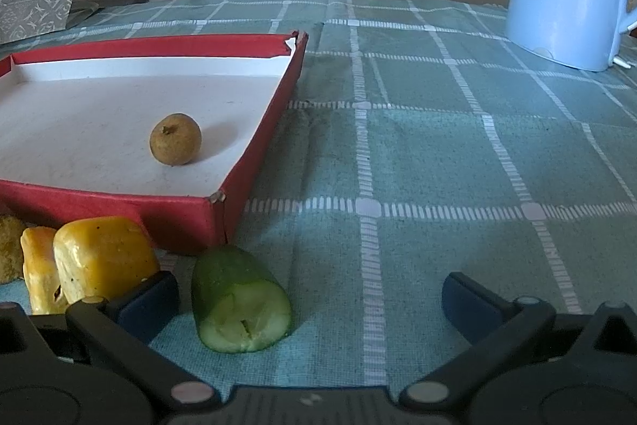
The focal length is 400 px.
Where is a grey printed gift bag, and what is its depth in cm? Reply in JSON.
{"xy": [14, 1], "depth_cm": 43.7}
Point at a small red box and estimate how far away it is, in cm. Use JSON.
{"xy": [44, 137], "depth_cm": 24.7}
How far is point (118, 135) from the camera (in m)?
0.246
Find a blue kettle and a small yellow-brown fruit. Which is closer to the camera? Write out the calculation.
Blue kettle: at (568, 13), depth ≈ 35.6 cm
Small yellow-brown fruit: at (176, 137), depth ≈ 20.7 cm
Depths: 20.7 < 35.6
Answer: small yellow-brown fruit
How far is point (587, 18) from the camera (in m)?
0.348
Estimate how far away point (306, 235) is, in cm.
18.0
